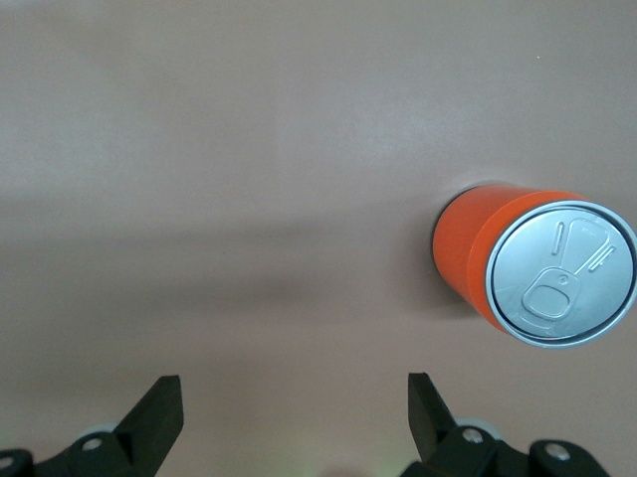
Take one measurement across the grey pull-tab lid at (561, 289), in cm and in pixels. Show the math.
Physical size ≈ 16.4 cm
Opposite edges: (561, 201), (561, 346)
Apparent size = 346 - 201 = 145 px
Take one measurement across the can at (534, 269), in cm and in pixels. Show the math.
Physical size ≈ 17.1 cm
Opposite edges: (526, 342), (543, 190)
Apparent size = √((543 - 526)² + (342 - 190)²) = 153 px
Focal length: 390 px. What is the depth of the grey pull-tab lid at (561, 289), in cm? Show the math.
Distance from the camera = focal length × physical size / apparent size = 390 × 16.4 / 145 = 44.1 cm
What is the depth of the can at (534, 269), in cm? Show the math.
Distance from the camera = focal length × physical size / apparent size = 390 × 17.1 / 153 = 43.6 cm
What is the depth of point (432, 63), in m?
0.561
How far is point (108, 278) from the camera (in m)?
0.649
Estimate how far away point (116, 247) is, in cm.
63.8
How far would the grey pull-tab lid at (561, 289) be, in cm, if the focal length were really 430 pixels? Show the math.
Distance from the camera = focal length × physical size / apparent size = 430 × 16.4 / 145 = 48.6 cm
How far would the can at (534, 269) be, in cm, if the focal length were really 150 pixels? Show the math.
Distance from the camera = focal length × physical size / apparent size = 150 × 17.1 / 153 = 16.8 cm
